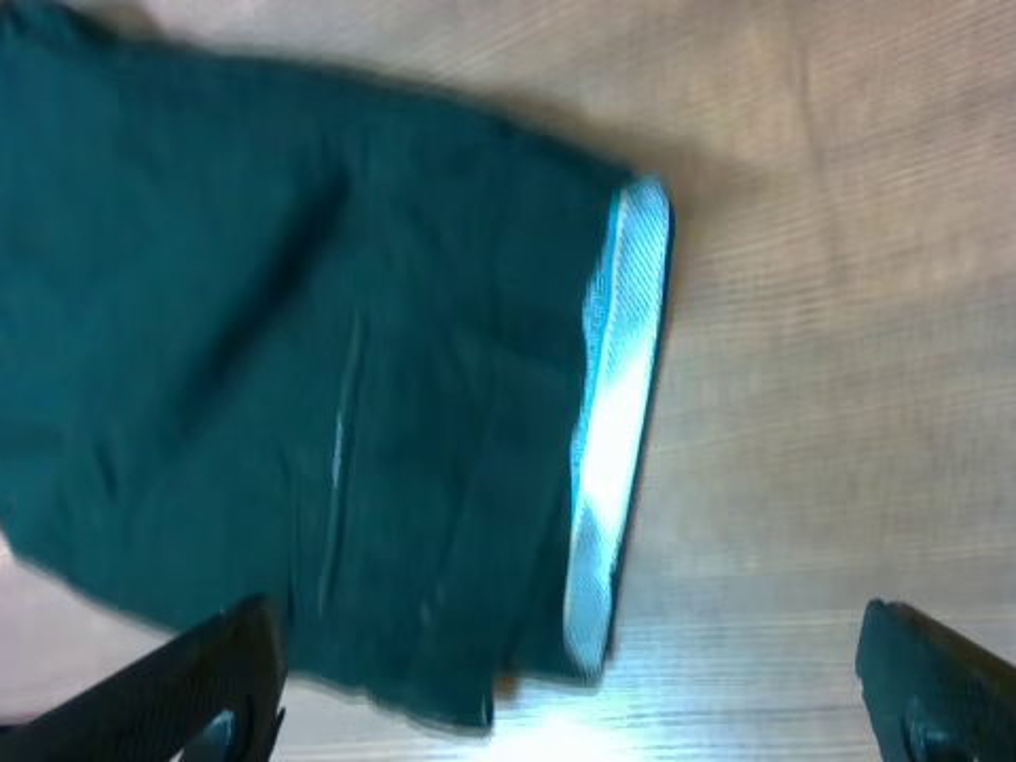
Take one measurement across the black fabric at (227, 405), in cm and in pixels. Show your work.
True span ~ 27.8 cm
Edge pixels: (175, 626), (308, 68)
Span in pixels = sqrt((308 - 175)**2 + (626 - 68)**2) = 574 px
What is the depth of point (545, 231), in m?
0.24
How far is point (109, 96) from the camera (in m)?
0.32
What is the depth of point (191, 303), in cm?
31.7
